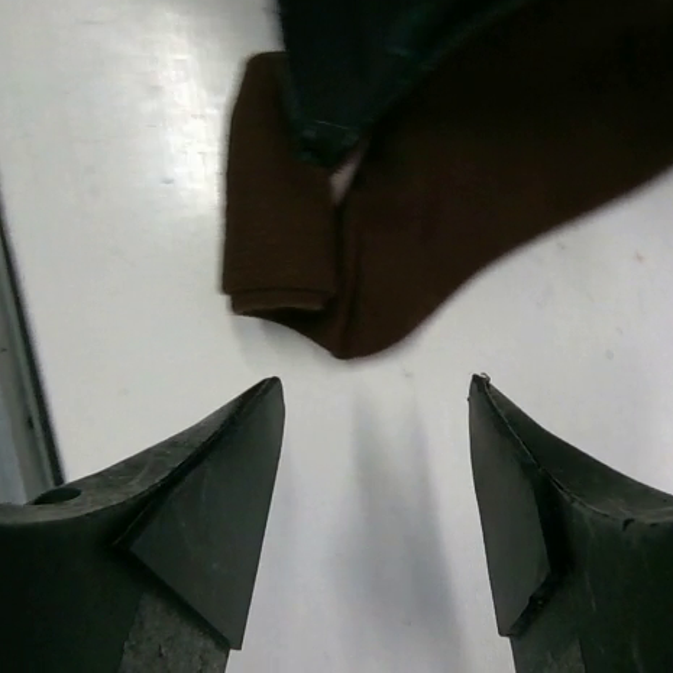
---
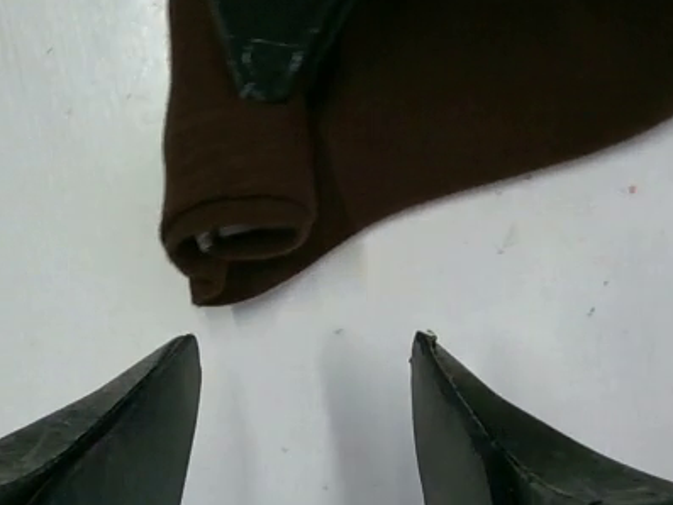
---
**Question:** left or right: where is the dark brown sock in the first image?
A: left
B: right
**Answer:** B

